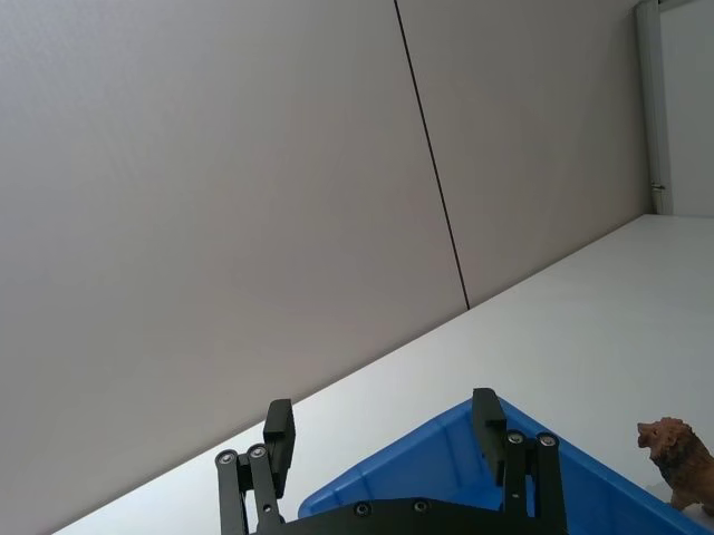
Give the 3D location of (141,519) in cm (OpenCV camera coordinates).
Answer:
(-20.8, 24.8, 41.5)

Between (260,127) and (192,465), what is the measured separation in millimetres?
373

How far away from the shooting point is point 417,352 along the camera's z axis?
0.570m

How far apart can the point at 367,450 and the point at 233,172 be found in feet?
1.043

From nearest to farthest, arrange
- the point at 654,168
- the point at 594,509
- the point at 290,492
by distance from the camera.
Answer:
the point at 594,509
the point at 290,492
the point at 654,168

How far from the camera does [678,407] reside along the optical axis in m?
0.371

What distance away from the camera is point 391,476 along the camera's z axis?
1.008 ft

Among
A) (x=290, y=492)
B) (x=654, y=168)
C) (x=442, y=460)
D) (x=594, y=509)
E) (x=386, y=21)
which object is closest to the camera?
(x=594, y=509)

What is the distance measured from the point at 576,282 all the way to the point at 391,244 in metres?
0.286

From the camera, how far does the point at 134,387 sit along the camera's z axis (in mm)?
447

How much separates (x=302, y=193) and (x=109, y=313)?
0.236 metres

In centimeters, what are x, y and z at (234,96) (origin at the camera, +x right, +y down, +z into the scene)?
(-13.1, -17.3, 46.1)

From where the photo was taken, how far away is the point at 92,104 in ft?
1.328

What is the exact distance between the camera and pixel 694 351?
0.429 meters

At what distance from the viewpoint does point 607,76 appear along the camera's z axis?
0.690 meters

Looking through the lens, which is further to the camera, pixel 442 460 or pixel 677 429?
pixel 442 460

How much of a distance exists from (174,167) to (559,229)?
1.890 ft

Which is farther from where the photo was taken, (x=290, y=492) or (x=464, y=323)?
(x=464, y=323)

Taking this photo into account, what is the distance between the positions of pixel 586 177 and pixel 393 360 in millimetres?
443

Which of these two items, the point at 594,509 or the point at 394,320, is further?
the point at 394,320

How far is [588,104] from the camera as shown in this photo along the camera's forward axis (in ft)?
2.241

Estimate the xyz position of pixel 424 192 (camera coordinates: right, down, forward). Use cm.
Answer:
(8.7, -9.1, 58.4)

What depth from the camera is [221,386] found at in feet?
1.607
